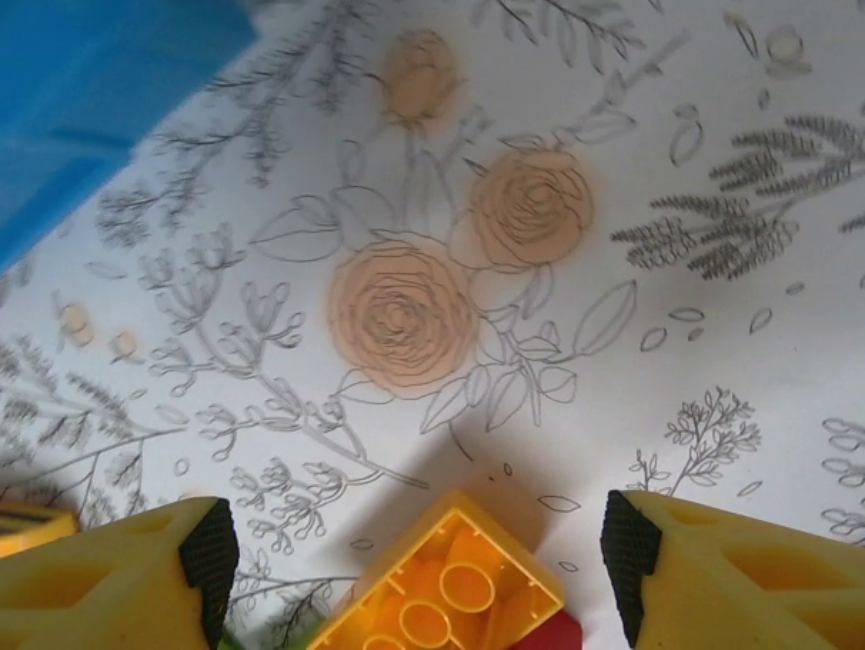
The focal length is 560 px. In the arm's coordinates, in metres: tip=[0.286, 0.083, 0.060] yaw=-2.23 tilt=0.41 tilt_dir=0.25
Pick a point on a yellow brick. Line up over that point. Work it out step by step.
Yellow brick: at (446, 600)
Spot straight below the gripper: (481, 412)
Error right in the image: about -0.004 m
Error up in the image: about -0.040 m
Image right, in the arm's axes = (cos(yaw), sin(yaw)) = (cos(-2.23), sin(-2.23)) = (-0.612, -0.790)
Image up, in the arm's axes = (-sin(yaw), cos(yaw)) = (0.790, -0.612)
Move = error right * image right + error up * image up = -0.004 * (-0.612, -0.790) + (-0.040) * (0.790, -0.612) = (-0.029, 0.028) m
Target = tip + move = (0.286, 0.083) + (-0.029, 0.028) = (0.257, 0.111) m
Distance to move = sqrt((-0.029)^2 + 0.028^2) = 0.040 m
Lined up already (within 0.02 m)? 0.040 >= 0.02, so no
